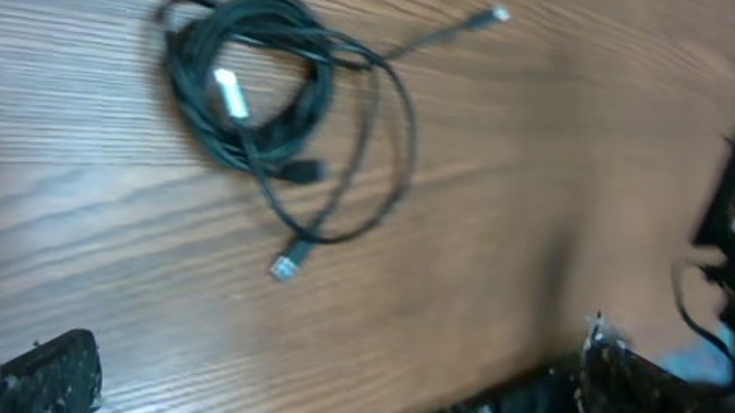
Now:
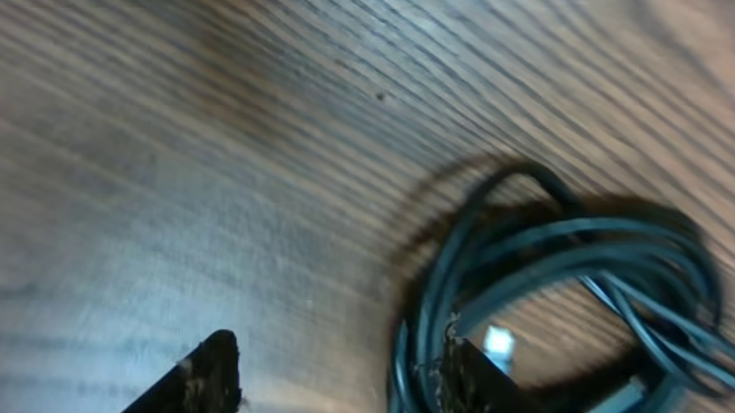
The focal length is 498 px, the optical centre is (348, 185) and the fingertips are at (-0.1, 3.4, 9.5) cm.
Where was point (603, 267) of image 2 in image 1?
[245, 24]
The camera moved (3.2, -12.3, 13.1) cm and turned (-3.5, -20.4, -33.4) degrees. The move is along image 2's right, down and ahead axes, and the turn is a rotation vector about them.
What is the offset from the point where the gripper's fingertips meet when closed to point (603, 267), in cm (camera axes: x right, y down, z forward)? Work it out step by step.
Same point in image 1: (245, 24)
Lens distortion: small
Corrected for the turn = (245, 24) rotated by (3.5, 20.4, 33.4) degrees = (534, 7)
Shift in y = 7 − 267 = -260 px
Pixels from centre = 7 − 185 = -178 px
Depth = (focal length × move down − pixels from centre × move ahead) ÷ shift = (498 × (-12.3) − (-178) × 13.1) ÷ (-260) = (-6125.4 − (-2331.8)) ÷ (-260) = -3793.6 ÷ (-260) = 14.6 cm
Right of the camera = (x − centre x) × depth ÷ focal length = (603 − 348) × 14.6 ÷ 498 = 7.5 cm
Down from the camera = (y − centre y) × depth ÷ focal length = (267 − 185) × 14.6 ÷ 498 = 2.4 cm
From the fingertips = (right, down, depth) − fingertips = (7.5, 2.4, 14.6) − (-0.1, 3.4, 9.5) = (7.6, -1.0, 5.1) cm
Between the fingers? no
